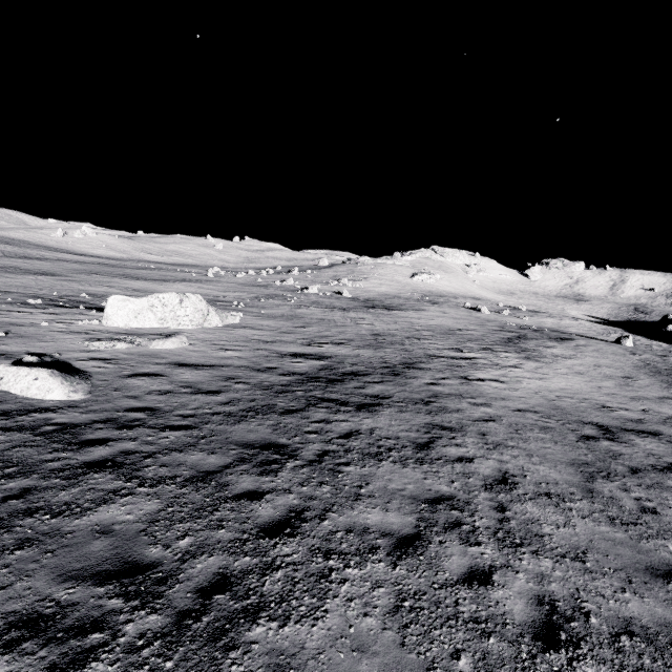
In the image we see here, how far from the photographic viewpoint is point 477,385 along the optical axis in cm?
1692

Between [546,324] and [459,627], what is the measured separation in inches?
2387

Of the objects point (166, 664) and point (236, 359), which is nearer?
point (166, 664)

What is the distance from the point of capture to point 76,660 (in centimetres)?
351

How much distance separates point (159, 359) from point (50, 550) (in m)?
10.5

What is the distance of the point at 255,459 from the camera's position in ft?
25.6

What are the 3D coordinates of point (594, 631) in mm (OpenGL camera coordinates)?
(3572, -4079, -4637)

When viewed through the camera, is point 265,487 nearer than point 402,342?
Yes

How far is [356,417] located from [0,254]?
192 feet

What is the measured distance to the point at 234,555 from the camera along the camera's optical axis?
5.07 m

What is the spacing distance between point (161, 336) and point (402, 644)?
58.3 feet

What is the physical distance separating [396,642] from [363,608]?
1.77ft

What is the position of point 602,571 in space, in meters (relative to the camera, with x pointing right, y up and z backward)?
(4.58, -4.06, -5.79)

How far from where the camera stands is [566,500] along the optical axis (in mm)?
7902

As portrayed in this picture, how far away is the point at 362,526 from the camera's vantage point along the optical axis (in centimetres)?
605

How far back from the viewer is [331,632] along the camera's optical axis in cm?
414

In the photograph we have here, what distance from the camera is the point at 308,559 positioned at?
17.0 ft

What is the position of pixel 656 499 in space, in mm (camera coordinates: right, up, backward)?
(8107, -4127, -8492)

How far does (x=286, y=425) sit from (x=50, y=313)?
18.6 meters

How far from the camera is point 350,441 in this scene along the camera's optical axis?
9.30 meters

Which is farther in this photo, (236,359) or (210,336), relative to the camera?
(210,336)

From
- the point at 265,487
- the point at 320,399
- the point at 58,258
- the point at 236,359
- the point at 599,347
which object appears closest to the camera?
the point at 265,487

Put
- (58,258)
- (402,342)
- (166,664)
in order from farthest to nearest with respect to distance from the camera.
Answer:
(58,258) > (402,342) > (166,664)
